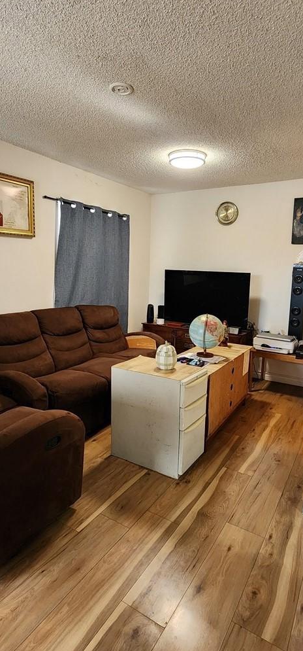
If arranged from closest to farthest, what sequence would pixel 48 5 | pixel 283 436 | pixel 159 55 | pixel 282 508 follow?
pixel 48 5 < pixel 159 55 < pixel 282 508 < pixel 283 436

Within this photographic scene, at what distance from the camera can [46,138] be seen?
9.30ft

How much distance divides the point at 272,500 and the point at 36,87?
9.27ft

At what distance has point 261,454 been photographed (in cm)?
264

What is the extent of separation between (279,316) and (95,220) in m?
2.48

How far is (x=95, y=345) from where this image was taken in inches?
144

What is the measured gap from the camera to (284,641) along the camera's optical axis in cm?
134

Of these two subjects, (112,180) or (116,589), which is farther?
(112,180)

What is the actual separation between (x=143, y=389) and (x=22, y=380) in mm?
839

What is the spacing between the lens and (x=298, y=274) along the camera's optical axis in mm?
3822

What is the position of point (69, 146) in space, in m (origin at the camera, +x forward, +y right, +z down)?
(3.03, -0.73, -1.59)

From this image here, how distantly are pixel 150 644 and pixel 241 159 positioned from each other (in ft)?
11.3

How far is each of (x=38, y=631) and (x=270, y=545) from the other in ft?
3.63

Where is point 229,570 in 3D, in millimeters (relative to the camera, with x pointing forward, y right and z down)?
(1632, 355, 1110)

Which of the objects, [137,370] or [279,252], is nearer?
[137,370]

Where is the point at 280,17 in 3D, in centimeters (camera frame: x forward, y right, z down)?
(138, 53, -126)

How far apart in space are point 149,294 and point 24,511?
3.91 metres

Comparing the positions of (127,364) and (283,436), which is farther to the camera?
(283,436)

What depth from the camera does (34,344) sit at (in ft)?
9.98

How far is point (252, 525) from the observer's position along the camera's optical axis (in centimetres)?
191

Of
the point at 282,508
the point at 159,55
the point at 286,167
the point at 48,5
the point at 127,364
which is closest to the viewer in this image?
the point at 48,5

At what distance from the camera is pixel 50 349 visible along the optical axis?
10.4 ft

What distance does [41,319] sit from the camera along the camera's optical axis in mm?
3234
